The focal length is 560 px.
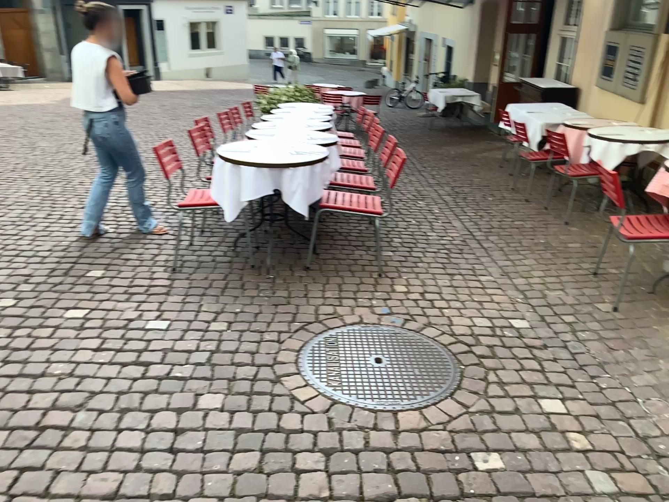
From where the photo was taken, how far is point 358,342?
2699 millimetres

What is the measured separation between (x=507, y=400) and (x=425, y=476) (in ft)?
1.99

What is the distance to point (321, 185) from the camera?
3543mm

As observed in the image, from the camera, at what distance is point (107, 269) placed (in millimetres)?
3484

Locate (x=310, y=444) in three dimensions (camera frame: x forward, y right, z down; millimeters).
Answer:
(1979, -64, 687)

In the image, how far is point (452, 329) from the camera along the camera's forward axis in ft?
9.45

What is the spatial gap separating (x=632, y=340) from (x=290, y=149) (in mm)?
2211

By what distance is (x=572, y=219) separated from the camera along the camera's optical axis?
4.93m

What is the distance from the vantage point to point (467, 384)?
2385 mm

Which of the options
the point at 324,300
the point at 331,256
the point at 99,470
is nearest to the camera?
the point at 99,470

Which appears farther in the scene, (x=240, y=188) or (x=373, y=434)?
(x=240, y=188)

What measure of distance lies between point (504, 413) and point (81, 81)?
3550mm

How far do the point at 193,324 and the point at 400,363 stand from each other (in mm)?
1055

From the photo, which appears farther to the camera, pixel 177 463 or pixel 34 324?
pixel 34 324

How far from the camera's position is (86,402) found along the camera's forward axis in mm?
2150

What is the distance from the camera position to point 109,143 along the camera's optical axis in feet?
12.9

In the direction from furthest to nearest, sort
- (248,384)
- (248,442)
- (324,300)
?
(324,300) → (248,384) → (248,442)

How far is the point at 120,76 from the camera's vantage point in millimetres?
3951

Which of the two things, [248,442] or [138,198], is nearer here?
[248,442]

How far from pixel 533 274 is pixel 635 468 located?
1.88 metres

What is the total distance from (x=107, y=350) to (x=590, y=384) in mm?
2146

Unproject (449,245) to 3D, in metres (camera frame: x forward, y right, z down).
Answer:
(4.23, 0.92, -0.04)

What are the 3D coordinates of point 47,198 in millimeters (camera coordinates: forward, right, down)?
(4891, -2477, -462)
